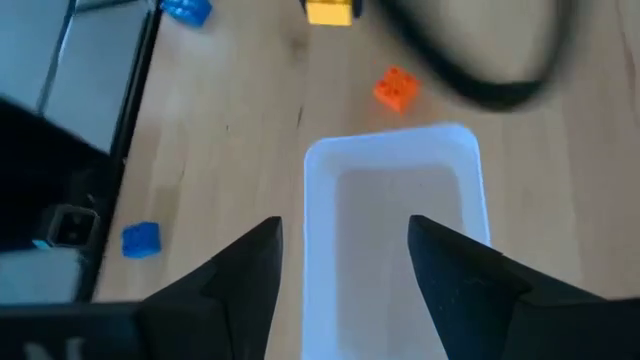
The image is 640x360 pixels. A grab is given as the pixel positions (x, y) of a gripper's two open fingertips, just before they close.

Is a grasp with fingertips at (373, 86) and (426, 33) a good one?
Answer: No

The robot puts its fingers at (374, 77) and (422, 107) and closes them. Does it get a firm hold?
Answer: Yes

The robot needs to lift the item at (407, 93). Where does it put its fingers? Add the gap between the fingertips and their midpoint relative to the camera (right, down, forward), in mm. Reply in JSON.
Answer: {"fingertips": [[375, 79], [419, 106]], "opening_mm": 54, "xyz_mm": [74, -85, 316]}

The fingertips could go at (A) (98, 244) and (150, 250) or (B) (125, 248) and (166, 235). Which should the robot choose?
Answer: B

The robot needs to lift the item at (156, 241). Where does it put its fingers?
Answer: [[119, 241], [174, 240]]

